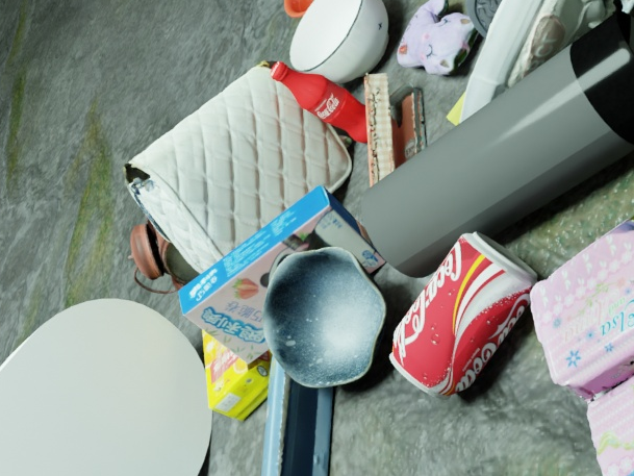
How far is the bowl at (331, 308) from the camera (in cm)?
76.2
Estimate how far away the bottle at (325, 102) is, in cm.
88.7
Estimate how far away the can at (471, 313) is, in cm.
65.6
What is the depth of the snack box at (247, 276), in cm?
79.9
